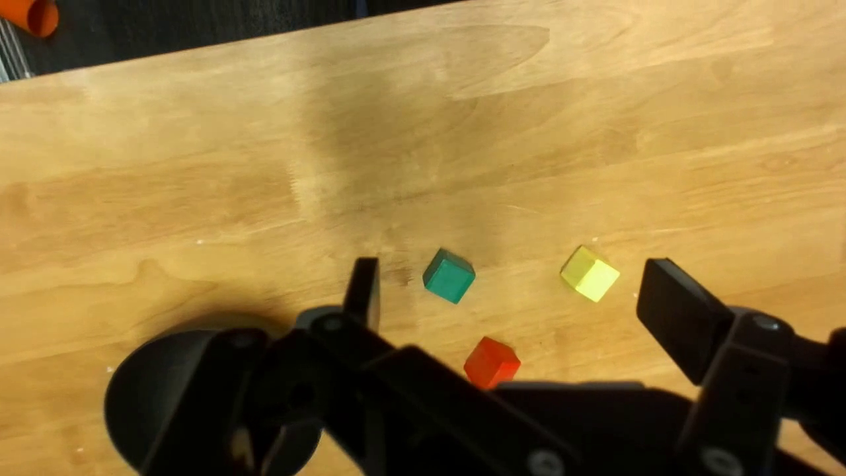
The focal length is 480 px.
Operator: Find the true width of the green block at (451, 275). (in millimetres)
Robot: 39 millimeters
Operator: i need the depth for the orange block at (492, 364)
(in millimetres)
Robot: 449 millimeters
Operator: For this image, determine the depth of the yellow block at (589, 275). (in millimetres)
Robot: 428 millimeters
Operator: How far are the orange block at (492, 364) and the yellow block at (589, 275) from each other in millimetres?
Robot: 120 millimeters
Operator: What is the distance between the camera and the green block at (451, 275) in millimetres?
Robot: 418 millimeters
